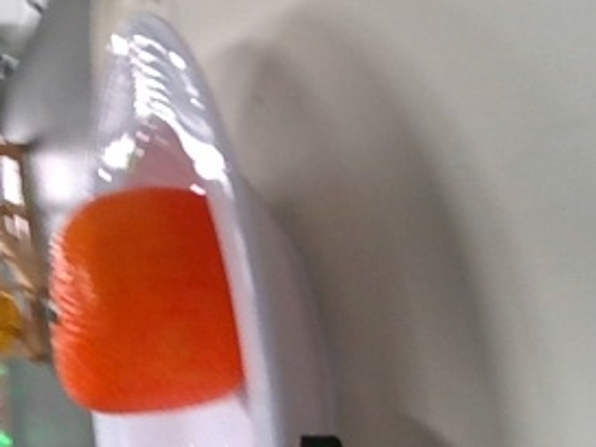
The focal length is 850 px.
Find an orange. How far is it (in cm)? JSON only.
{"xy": [143, 329], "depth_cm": 22.7}
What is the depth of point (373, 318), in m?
0.183
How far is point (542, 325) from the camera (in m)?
0.129
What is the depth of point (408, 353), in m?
0.169
